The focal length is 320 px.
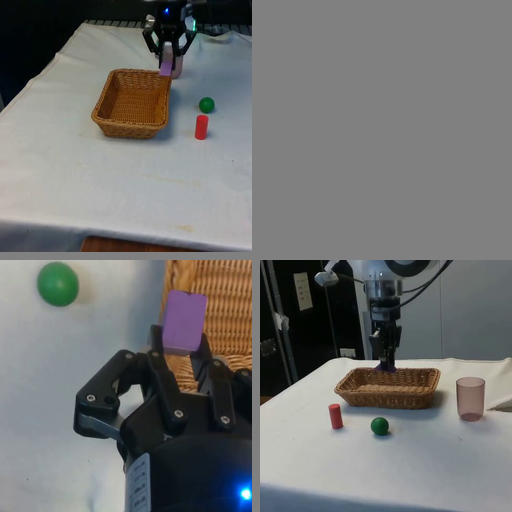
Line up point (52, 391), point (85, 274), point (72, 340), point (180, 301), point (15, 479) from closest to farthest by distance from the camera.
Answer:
point (180, 301) → point (85, 274) → point (72, 340) → point (52, 391) → point (15, 479)

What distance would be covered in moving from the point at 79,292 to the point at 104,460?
302 mm

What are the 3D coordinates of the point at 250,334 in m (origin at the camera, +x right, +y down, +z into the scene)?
(0.146, -0.061, 0.378)

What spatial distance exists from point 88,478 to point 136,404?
20.4 centimetres

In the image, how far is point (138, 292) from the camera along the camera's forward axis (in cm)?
36.8

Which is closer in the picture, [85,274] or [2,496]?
[85,274]

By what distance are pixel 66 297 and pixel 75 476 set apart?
0.360 meters

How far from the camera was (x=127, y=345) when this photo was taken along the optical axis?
41.2 centimetres

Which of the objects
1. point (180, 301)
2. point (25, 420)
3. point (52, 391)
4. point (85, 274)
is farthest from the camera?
point (25, 420)

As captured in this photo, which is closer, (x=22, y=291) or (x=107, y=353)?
(x=22, y=291)

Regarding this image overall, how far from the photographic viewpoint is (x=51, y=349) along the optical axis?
1.379ft

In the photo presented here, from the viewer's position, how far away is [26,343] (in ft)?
1.366

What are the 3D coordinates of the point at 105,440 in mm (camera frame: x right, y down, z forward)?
(-34, 90, 525)

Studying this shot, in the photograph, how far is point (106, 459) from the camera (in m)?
0.555

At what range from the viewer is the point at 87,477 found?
588 millimetres

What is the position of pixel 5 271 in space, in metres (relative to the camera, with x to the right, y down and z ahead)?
(-0.133, -0.126, 0.360)

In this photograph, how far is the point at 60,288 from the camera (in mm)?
330

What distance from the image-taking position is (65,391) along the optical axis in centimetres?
46.3

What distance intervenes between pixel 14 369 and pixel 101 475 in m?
0.258

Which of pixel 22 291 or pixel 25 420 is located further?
pixel 25 420

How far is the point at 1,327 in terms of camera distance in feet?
1.325

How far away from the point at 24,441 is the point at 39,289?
28.6 cm
